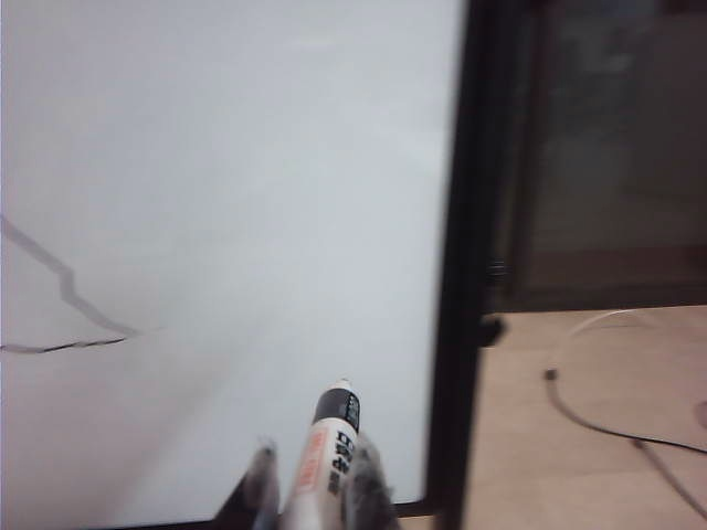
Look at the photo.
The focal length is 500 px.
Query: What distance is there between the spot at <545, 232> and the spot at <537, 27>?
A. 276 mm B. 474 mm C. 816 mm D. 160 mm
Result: C
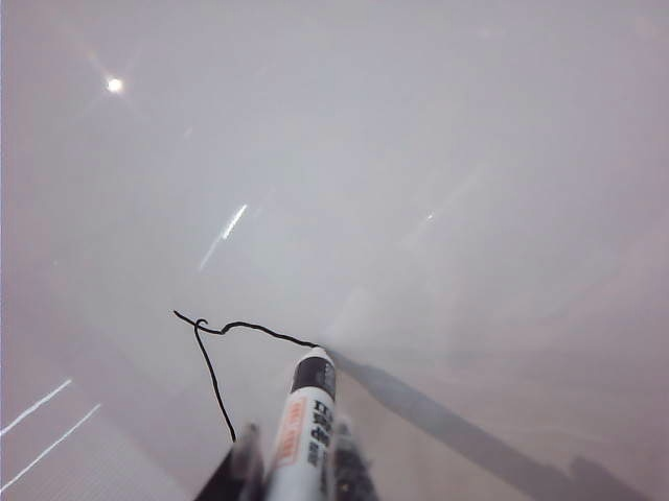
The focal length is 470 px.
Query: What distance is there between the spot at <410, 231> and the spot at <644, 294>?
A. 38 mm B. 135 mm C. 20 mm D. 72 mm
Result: D
